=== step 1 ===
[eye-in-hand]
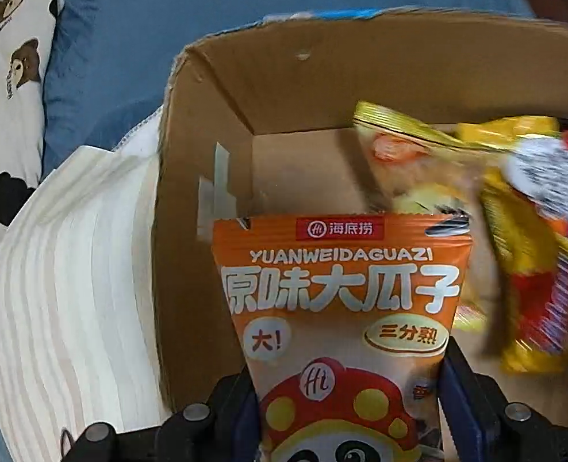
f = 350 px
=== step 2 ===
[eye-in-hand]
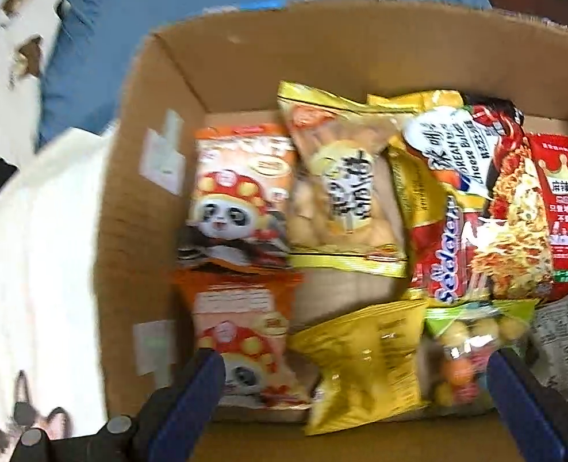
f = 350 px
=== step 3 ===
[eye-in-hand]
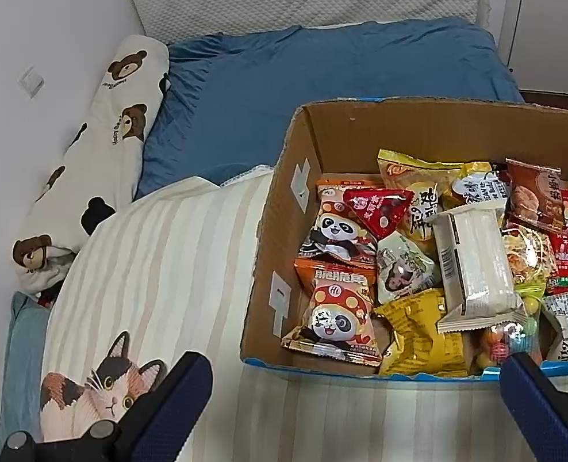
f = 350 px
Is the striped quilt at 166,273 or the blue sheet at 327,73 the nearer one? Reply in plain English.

The striped quilt sits closer.

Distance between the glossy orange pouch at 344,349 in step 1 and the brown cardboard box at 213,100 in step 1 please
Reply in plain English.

Just about 14.5 centimeters.

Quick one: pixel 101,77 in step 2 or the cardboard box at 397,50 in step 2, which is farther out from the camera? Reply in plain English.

Probably pixel 101,77 in step 2.

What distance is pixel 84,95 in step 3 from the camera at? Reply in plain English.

It's roughly 113.9 centimeters from the lens.

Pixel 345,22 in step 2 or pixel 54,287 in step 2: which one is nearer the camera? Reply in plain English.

Pixel 345,22 in step 2, it seems.

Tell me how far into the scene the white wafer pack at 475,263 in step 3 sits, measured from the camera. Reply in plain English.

Roughly 26.7 centimeters from the viewpoint.

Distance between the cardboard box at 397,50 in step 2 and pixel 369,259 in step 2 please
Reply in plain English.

approx 14.7 centimeters

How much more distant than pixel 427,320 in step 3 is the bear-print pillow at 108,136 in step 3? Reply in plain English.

Around 78.4 centimeters deeper.

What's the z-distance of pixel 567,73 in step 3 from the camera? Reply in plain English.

Its depth is about 132.1 centimeters.

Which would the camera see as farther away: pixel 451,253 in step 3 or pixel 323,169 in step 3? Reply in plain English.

I think pixel 323,169 in step 3.

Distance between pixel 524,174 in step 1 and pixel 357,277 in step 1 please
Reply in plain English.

The distance is about 15.5 centimeters.

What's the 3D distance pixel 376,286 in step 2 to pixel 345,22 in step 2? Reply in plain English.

Estimated: 17.5 centimeters.

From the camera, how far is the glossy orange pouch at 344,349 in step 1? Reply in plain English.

Its depth is about 9.1 centimeters.

